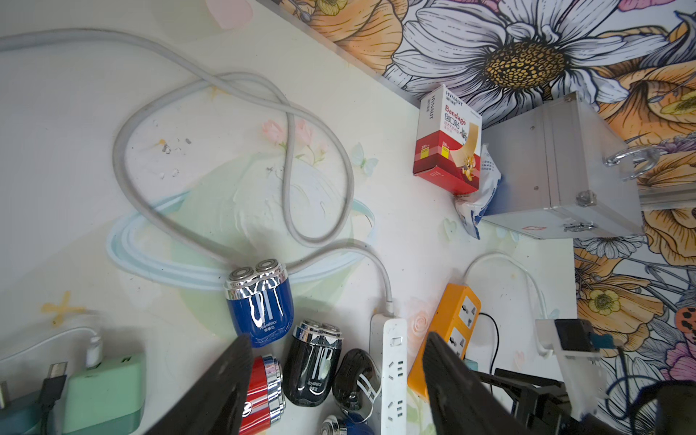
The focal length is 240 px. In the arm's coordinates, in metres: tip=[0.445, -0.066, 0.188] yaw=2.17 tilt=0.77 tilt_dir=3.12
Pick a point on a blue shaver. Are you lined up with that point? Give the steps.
Blue shaver: pixel (260, 304)
Going straight down, the gripper lands at: (264, 291)
Error right in the picture ≈ -0.003 m
Error up in the picture ≈ -0.011 m
Picture right, in the arm's axes = (cos(yaw), sin(yaw)) = (cos(2.17), sin(2.17)) = (-0.564, 0.826)
Picture up, in the arm's axes = (-sin(yaw), cos(yaw)) = (-0.826, -0.564)
Move = error right × picture right + error up × picture up = -0.003 × (-0.564, 0.826) + (-0.011) × (-0.826, -0.564) = (0.011, 0.004) m
Target = tip + move = (0.445, -0.066) + (0.011, 0.004) = (0.456, -0.062) m
Distance to move = √(0.011² + 0.004²) = 0.012 m
Lined up (within 0.02 m)? 0.012 < 0.02, so yes
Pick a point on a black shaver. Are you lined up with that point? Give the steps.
Black shaver: pixel (313, 368)
Going straight down, the gripper lands at: (264, 291)
Error right in the picture ≈ 0.052 m
Error up in the picture ≈ -0.075 m
Picture right, in the arm's axes = (cos(yaw), sin(yaw)) = (cos(2.17), sin(2.17)) = (-0.564, 0.826)
Picture up, in the arm's axes = (-sin(yaw), cos(yaw)) = (-0.826, -0.564)
Move = error right × picture right + error up × picture up = 0.052 × (-0.564, 0.826) + (-0.075) × (-0.826, -0.564) = (0.033, 0.085) m
Target = tip + move = (0.445, -0.066) + (0.033, 0.085) = (0.478, 0.019) m
Distance to move = √(0.033² + 0.085²) = 0.091 m
Lined up (within 0.02 m)? 0.091 ≥ 0.02, so no
